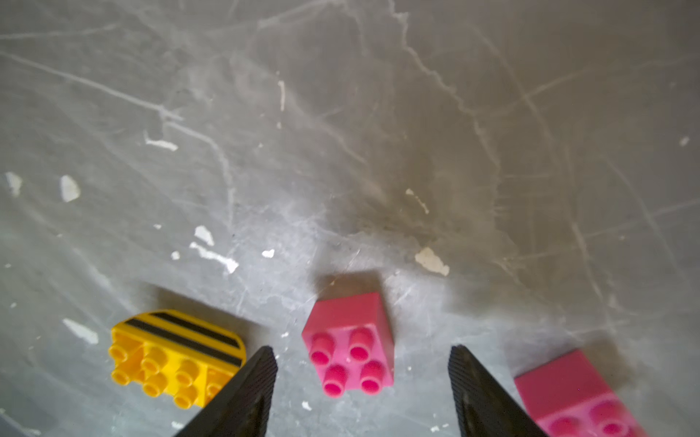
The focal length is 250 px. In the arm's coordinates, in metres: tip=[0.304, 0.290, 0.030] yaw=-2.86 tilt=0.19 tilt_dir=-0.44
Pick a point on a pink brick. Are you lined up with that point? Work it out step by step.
Pink brick: pixel (349, 355)
Going straight down, the gripper lands at: (359, 360)
Offset right in the picture ≈ -0.004 m
Offset up in the picture ≈ 0.002 m
Picture right, in the arm's axes = (cos(yaw), sin(yaw)) = (cos(-2.86), sin(-2.86)) = (-0.961, -0.278)
Picture up, in the arm's axes = (-sin(yaw), cos(yaw)) = (0.278, -0.961)
Move = offset right × picture right + offset up × picture up = -0.004 × (-0.961, -0.278) + 0.002 × (0.278, -0.961) = (0.004, -0.001) m
Target = tip + move = (0.304, 0.290) + (0.004, -0.001) = (0.308, 0.289) m
Distance to move = √(0.004² + (-0.001)²) = 0.004 m
Lined up (within 0.02 m)? 0.004 < 0.02, so yes
